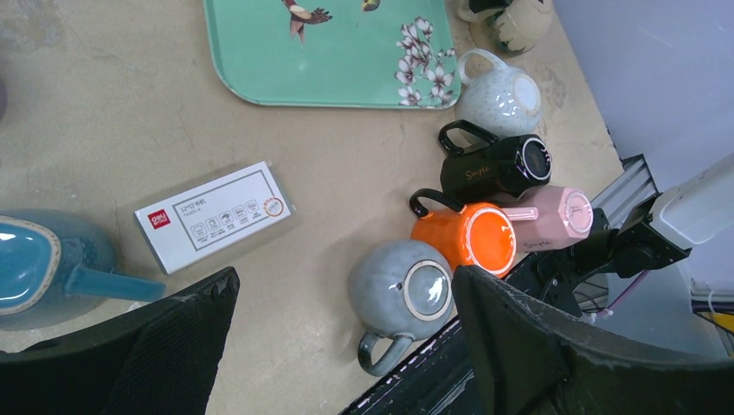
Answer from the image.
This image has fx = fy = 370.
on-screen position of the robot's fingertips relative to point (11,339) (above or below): Above
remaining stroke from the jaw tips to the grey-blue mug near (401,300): 7.8cm
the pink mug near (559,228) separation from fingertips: 33.9cm
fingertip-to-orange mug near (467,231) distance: 24.3cm
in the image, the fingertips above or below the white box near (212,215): Below
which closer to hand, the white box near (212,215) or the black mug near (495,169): The white box
